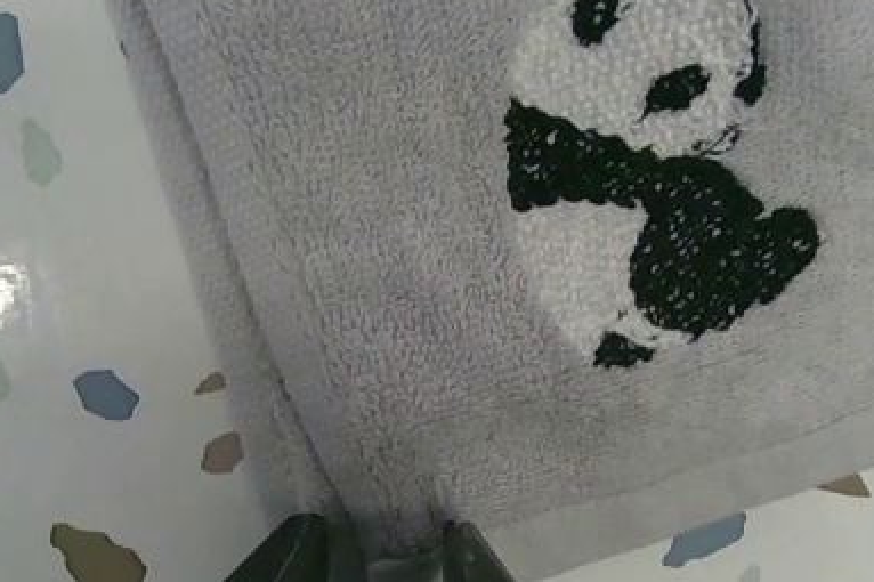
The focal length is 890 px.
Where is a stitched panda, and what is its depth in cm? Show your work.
Location: (646, 247)
Edges: (509, 185), (740, 120)
Size in the image = √((740 − 509)² + (185 − 120)²) = 240 px
Actual size ≈ 3.7 cm
Distance from the camera = focal length × actual size / size in the image = 890 × 3.7 / 240 = 13.7 cm
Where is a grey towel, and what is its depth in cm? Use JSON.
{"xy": [667, 183], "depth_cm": 13.6}
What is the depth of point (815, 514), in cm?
18.5
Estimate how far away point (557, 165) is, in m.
0.131
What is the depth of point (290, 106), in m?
0.121
